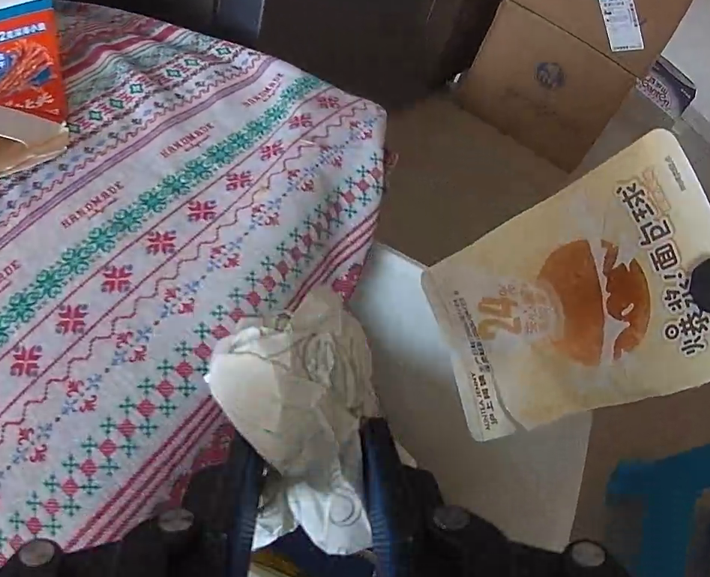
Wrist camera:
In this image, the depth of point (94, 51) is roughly 0.278m.
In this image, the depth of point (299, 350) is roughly 0.104m.
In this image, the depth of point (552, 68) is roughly 0.829m.
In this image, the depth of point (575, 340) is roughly 0.164m.
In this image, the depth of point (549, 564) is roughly 0.062m.
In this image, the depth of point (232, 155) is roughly 0.249m.
